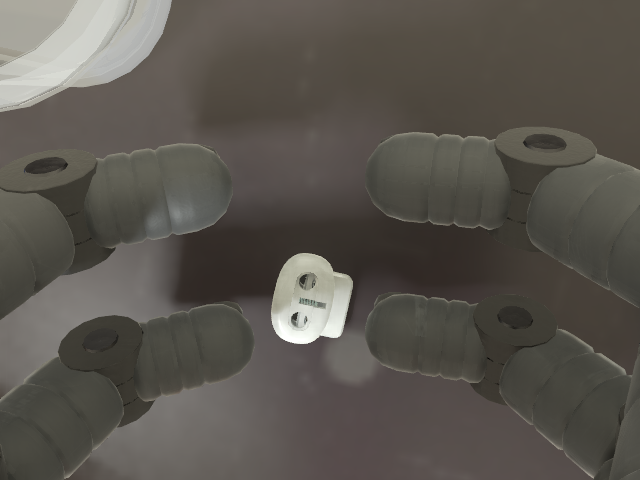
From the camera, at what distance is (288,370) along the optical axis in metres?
0.155

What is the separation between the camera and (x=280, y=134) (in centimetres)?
14.7

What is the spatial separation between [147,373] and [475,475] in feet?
0.301

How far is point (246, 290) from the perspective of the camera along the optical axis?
0.152 m

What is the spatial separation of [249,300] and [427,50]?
0.243ft

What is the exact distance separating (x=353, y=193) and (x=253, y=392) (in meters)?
0.056

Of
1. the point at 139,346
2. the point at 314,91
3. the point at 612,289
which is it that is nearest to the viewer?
the point at 612,289

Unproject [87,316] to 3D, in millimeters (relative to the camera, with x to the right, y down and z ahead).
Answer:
(-58, 19, 152)

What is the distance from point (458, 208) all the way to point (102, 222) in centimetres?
5.9

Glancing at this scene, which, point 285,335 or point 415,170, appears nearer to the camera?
point 415,170

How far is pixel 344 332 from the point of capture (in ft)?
0.504

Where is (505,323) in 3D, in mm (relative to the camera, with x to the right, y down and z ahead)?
(36, 16, 118)

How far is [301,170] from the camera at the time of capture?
0.148 m

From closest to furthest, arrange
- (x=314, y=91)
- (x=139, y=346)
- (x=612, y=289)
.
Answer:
(x=612, y=289), (x=139, y=346), (x=314, y=91)

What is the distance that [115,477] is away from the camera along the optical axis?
158mm

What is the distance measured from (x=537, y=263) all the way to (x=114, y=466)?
0.391 ft

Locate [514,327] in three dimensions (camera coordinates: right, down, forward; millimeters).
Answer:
(37, 17, 117)

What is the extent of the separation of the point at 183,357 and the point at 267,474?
55mm

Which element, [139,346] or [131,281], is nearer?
[139,346]

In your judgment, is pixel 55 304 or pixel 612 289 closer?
pixel 612 289

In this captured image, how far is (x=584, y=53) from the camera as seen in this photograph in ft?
0.477

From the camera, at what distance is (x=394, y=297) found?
129 mm

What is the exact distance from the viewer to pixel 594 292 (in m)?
0.153
